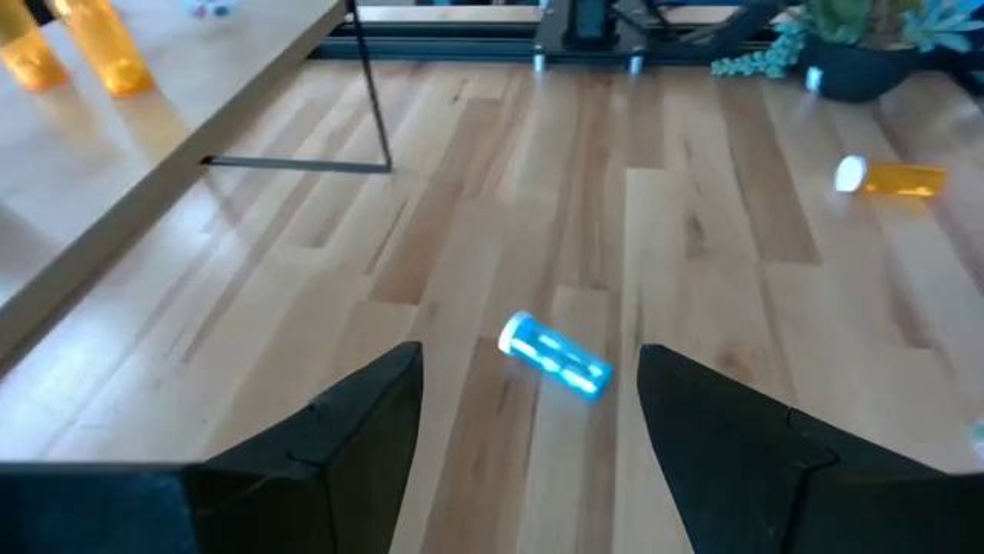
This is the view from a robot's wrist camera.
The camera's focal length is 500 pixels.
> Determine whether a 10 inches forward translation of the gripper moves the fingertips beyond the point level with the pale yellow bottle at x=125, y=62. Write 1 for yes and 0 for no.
1
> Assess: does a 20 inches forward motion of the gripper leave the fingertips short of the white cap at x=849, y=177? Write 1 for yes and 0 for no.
0
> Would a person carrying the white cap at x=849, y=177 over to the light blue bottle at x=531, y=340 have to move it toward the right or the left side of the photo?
left
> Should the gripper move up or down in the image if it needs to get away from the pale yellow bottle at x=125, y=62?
down
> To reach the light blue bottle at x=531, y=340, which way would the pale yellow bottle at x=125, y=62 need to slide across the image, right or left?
right
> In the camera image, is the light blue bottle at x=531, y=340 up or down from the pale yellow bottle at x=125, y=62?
down
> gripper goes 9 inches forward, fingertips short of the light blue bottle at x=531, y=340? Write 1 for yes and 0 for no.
0
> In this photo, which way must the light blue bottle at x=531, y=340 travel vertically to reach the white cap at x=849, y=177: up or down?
up
